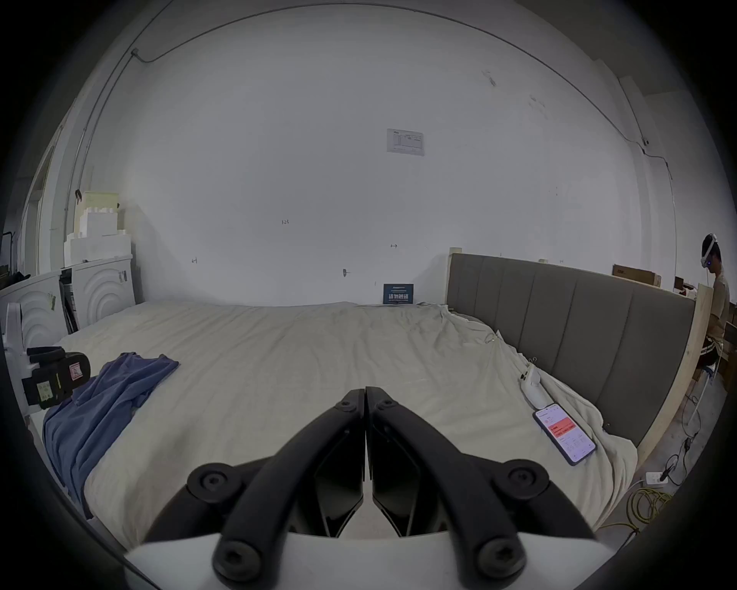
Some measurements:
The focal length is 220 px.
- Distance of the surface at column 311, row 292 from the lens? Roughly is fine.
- 1.20 meters
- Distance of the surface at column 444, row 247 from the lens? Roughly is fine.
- 1.21 meters
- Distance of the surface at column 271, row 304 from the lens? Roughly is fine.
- 1.19 meters
